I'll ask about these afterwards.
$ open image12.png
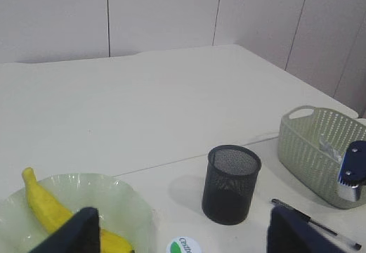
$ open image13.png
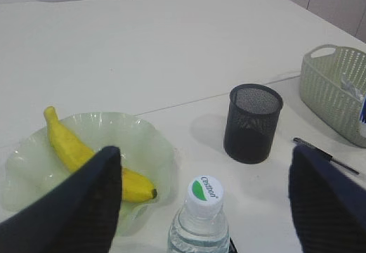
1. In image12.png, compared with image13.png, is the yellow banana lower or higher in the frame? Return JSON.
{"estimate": "lower"}
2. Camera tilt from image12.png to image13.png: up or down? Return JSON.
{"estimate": "down"}
